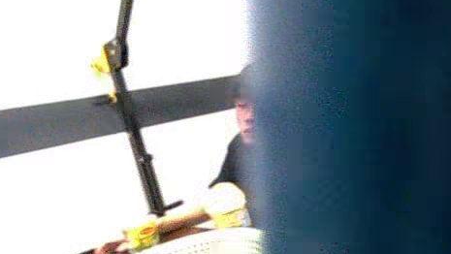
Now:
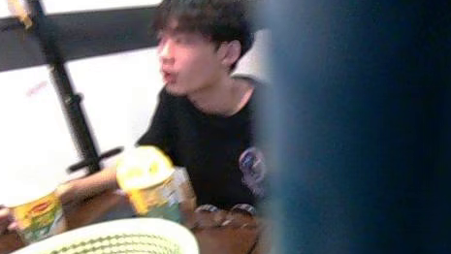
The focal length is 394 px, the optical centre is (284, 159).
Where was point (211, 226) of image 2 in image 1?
hidden
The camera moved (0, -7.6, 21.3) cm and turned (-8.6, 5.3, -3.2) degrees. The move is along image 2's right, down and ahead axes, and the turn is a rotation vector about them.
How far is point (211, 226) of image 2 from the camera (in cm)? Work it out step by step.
Match in image 1: hidden, so can't triangulate
Estimated depth ≈ 69.6 cm
